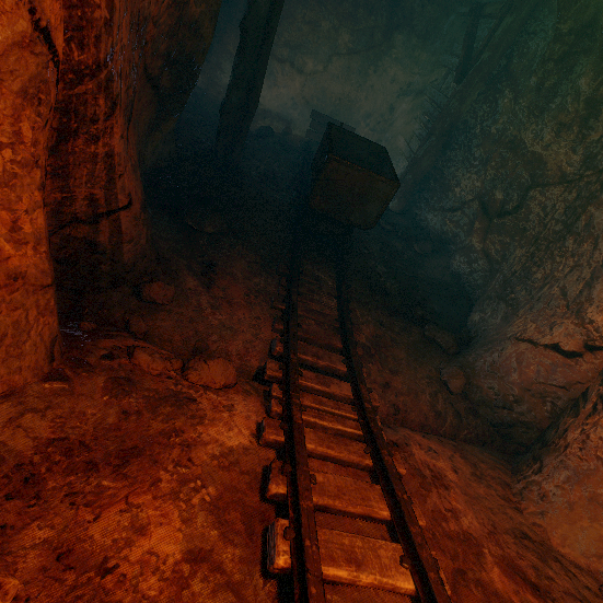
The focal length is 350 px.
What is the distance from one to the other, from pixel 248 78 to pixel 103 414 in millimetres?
5599

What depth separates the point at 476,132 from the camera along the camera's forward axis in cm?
743

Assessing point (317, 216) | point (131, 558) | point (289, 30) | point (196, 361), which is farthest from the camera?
point (289, 30)

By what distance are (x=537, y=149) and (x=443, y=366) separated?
357 centimetres

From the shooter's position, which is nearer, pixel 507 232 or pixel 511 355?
pixel 511 355

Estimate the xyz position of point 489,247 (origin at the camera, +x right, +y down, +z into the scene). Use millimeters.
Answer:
(3267, -935, 6209)

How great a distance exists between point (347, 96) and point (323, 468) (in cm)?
1042

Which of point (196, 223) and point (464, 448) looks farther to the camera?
point (196, 223)

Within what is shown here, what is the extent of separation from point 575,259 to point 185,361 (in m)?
4.64

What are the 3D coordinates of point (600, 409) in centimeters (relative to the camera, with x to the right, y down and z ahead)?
(261, 95, 314)

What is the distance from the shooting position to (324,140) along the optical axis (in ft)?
17.2

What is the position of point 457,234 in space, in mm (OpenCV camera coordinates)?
(3275, -1404, 7472)

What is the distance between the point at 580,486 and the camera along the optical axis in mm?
2916

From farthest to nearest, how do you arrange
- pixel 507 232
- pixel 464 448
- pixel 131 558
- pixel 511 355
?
pixel 507 232 > pixel 511 355 > pixel 464 448 > pixel 131 558

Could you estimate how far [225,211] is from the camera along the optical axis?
5.18 metres

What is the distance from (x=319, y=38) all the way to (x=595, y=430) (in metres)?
10.4

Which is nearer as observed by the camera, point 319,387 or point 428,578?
point 428,578

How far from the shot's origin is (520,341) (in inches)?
165

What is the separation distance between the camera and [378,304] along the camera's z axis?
5186 mm

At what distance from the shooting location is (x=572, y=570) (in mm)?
2647

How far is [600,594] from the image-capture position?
99.9 inches

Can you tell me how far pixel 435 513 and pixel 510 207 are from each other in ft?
16.3

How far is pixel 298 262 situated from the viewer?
4896mm
